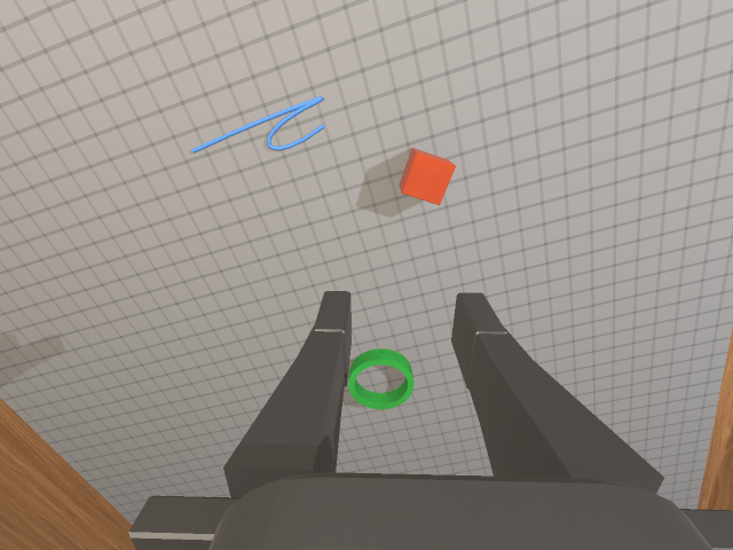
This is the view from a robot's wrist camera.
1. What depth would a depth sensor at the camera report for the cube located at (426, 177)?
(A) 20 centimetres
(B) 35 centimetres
B
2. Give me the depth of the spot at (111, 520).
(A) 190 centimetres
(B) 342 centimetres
A
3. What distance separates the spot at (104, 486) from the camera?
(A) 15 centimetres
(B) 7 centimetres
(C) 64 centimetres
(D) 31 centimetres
C
